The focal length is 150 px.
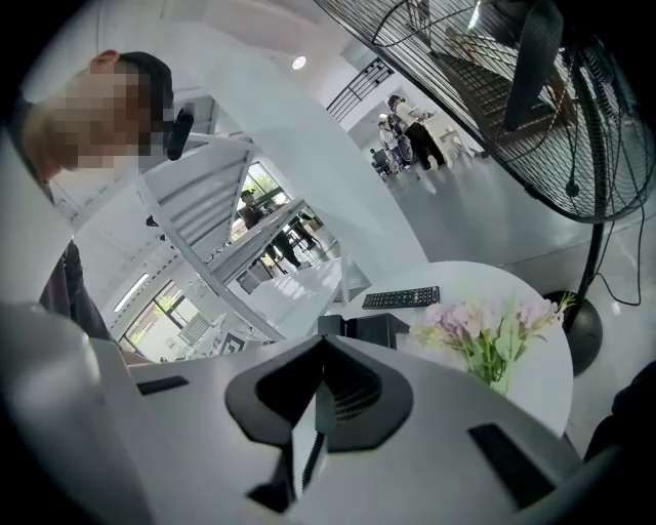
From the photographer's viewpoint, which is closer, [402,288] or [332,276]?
[402,288]

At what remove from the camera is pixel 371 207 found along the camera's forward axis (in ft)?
1.737

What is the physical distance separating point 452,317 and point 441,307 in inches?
1.30

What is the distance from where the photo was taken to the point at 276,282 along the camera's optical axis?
1605mm

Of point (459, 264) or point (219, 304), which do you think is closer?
point (459, 264)

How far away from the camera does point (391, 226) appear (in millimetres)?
588

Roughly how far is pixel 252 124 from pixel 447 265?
80.0cm

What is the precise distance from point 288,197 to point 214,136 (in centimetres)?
543.8

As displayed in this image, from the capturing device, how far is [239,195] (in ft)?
3.525

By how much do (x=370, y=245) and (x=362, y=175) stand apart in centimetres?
27.1

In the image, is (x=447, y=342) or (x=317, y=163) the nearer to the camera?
(x=447, y=342)

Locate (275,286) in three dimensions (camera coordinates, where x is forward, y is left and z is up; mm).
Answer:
(1485, 524, -265)

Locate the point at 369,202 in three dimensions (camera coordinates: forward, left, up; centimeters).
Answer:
(52.9, -15.0, 20.7)

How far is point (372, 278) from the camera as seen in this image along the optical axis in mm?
718

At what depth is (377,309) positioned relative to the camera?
0.346 metres

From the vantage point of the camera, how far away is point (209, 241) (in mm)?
1357

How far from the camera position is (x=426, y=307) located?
0.879ft
